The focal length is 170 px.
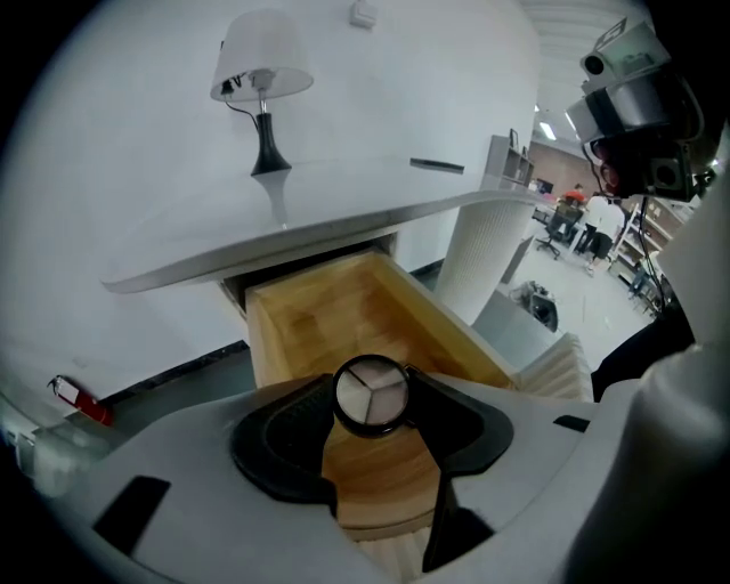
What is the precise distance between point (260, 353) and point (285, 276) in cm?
12.3

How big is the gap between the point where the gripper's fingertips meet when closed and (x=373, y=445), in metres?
0.167

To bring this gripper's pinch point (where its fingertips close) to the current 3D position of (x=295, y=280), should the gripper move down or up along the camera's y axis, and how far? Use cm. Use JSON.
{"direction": "up", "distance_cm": 7.0}

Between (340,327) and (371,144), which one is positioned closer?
(340,327)

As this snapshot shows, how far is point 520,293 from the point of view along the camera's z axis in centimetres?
157.8

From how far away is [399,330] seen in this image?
301mm

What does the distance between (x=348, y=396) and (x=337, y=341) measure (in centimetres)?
20.3

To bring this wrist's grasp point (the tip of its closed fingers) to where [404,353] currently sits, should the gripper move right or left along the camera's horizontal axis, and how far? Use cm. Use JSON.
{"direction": "right", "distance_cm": 4.9}

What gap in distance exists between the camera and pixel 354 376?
0.093m

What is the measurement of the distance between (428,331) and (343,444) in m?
0.196

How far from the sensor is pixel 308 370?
245 mm

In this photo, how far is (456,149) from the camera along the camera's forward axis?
0.741 metres

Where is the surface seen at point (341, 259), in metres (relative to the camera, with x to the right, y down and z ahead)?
(-0.046, -0.052, 0.279)

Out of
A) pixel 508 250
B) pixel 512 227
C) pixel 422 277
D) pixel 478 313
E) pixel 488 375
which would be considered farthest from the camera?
pixel 422 277

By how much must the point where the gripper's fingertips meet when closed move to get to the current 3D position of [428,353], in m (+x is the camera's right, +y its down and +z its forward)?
(0.087, 0.047, 0.152)

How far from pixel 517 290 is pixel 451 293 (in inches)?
59.06

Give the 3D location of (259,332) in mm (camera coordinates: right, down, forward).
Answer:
(-125, 47, 174)

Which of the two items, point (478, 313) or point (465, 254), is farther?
point (478, 313)

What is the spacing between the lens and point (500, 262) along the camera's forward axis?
2.032 feet

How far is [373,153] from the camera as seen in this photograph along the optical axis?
574 mm

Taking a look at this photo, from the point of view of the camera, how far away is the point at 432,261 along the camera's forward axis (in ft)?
3.889

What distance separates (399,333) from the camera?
0.298 m

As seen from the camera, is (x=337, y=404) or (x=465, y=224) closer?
(x=337, y=404)

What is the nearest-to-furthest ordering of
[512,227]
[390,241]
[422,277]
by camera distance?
[390,241], [512,227], [422,277]

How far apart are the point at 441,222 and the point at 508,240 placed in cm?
48.4

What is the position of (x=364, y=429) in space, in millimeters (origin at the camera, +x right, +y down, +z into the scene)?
(-3, 75, 79)

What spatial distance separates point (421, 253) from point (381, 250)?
0.821 m
